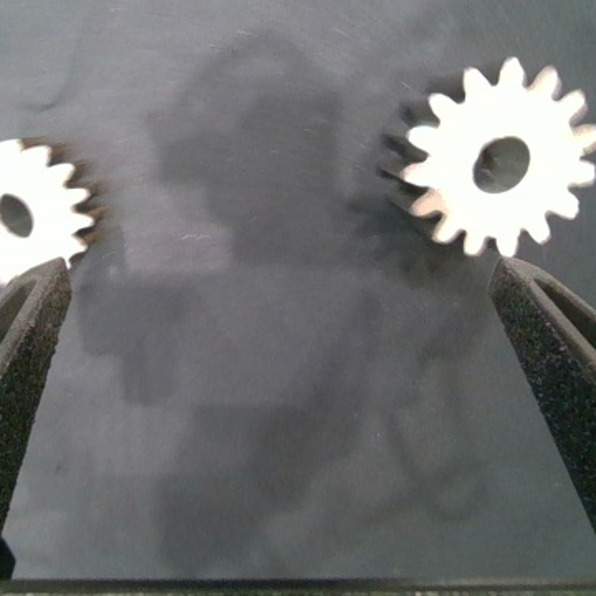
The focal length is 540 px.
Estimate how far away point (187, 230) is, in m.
0.179
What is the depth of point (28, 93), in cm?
16.6
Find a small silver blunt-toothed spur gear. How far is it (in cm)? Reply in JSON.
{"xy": [512, 115], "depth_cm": 13.7}
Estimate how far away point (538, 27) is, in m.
0.153
